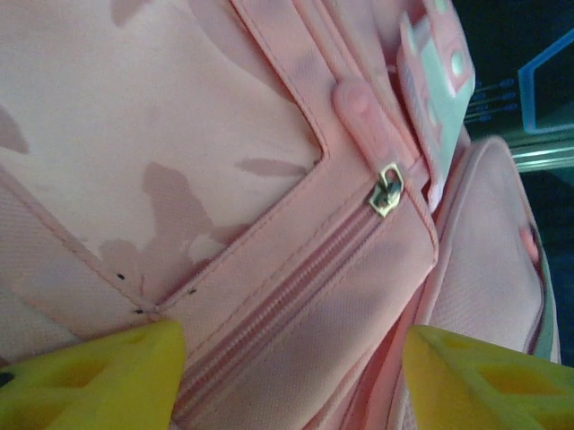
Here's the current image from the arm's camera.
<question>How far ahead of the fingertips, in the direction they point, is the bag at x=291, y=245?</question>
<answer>2 centimeters.</answer>
